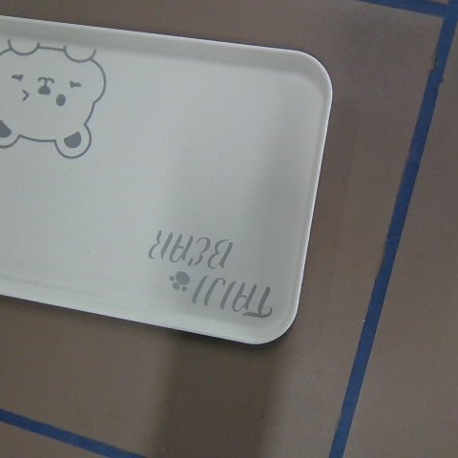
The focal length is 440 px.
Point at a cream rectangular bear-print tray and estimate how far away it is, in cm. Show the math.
Position in the image: (147, 164)
Opposite edges: (121, 318), (155, 34)
Size in the image = √((155 - 121)² + (318 - 34)²) = 286 px
Real size ≈ 22.6 cm
Distance from the camera = focal length · real size / size in the image = 440 · 22.6 / 286 = 34.8 cm
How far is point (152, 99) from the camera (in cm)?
35.3
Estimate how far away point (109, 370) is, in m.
0.36
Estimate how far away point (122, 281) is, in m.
0.35
